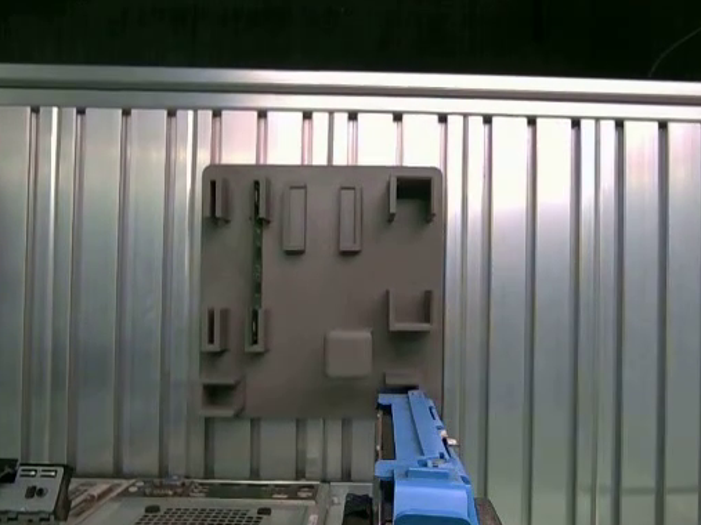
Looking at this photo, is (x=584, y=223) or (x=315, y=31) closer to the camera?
(x=584, y=223)

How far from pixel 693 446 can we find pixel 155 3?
4.653ft

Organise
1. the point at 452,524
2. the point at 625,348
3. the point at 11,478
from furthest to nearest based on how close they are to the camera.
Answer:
the point at 625,348 → the point at 11,478 → the point at 452,524

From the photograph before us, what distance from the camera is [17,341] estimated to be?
1.600 feet

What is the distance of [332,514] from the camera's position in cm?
41.1

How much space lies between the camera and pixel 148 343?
1.585 ft

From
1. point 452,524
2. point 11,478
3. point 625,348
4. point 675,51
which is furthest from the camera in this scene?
point 675,51

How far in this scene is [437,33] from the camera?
4.349 feet

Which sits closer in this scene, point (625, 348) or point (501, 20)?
point (625, 348)

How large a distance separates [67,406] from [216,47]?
1075mm

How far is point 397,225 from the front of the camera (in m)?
0.47

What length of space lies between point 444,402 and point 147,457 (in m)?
0.26

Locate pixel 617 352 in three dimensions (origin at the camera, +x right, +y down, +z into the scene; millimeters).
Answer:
(237, 80, 467)

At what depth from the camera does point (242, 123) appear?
0.49 m

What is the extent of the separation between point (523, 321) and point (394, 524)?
38.6 cm

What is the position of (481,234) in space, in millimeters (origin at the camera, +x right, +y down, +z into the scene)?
(116, -25, 478)

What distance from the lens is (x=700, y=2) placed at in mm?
1312

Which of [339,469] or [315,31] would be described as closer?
[339,469]

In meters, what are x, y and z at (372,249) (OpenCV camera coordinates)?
(0.020, -0.011, 0.468)

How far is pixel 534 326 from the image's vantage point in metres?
0.47

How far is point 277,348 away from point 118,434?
160mm

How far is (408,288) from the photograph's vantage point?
46.5 centimetres

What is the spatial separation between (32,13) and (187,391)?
128.7cm
